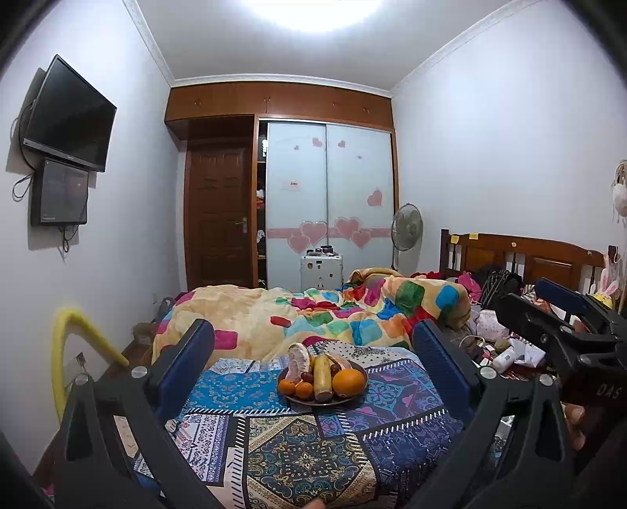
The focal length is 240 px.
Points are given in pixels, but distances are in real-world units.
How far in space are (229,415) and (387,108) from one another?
119.63 inches

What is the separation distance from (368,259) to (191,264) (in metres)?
2.10

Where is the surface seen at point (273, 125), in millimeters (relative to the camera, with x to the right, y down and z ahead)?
(-415, -1294, 2198)

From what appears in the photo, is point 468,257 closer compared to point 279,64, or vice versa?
point 468,257

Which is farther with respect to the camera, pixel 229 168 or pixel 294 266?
pixel 229 168

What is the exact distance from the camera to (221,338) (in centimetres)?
73.2

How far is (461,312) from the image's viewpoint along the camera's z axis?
2.781 ft

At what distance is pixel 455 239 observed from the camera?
164.4 centimetres

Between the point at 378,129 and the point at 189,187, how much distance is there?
233.6 centimetres

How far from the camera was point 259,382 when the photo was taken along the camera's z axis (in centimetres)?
47.5

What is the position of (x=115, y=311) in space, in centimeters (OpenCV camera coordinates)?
(-134.3, 39.6, 118.1)

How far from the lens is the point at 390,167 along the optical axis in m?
2.47

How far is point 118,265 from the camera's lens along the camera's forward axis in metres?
1.28

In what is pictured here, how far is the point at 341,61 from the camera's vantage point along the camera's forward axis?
5.926ft

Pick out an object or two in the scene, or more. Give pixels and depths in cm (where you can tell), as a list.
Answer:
- banana [323, 378]: 42.0 cm
- yellow bar [58, 352]
- wooden headboard [521, 255]: 106.9 cm
- fan [407, 227]: 200.5 cm
- colourful quilt [313, 313]: 103.9 cm

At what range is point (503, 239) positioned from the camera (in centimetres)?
118.5

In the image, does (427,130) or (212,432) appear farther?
(427,130)

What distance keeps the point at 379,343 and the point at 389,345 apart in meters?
0.04
